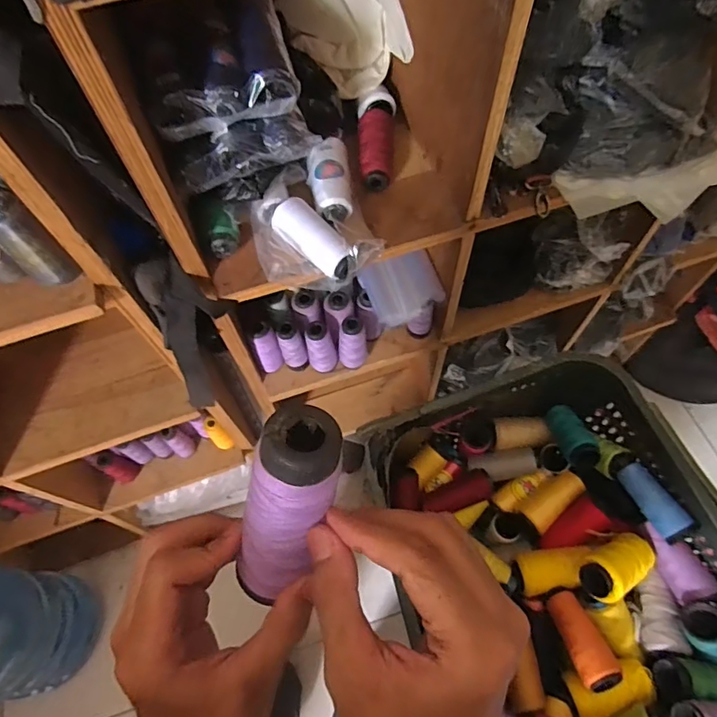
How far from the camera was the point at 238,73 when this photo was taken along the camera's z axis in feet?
1.549

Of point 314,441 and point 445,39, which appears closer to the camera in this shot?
point 314,441

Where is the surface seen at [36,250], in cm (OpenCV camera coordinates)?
(-31.7, -10.6, 47.8)

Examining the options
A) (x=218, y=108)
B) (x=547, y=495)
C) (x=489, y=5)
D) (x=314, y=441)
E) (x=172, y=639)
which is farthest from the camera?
(x=547, y=495)

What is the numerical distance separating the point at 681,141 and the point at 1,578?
57.95 inches

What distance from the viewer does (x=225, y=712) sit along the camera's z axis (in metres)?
0.221

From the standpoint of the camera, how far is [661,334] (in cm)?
126.6

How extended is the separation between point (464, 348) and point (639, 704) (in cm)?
62.8

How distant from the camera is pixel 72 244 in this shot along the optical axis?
480mm

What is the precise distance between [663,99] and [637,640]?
65.4 centimetres

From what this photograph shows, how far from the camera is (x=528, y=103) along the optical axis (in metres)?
0.536

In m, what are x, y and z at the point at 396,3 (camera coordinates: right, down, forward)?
(0.045, -0.421, 0.576)

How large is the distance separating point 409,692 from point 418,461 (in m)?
0.577

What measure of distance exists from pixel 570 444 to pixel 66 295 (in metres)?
0.664

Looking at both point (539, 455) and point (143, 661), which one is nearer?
point (143, 661)

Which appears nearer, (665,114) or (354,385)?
(665,114)

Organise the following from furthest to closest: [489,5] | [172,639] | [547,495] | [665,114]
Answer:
[547,495] > [665,114] > [489,5] > [172,639]

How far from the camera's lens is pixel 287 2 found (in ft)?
1.973

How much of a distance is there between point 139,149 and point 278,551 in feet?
1.186

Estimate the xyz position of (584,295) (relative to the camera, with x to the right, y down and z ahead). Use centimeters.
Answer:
(42.0, -11.7, 90.3)

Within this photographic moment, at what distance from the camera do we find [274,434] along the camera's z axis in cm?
18.6

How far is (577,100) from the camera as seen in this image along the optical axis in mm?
595

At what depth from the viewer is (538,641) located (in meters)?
0.637
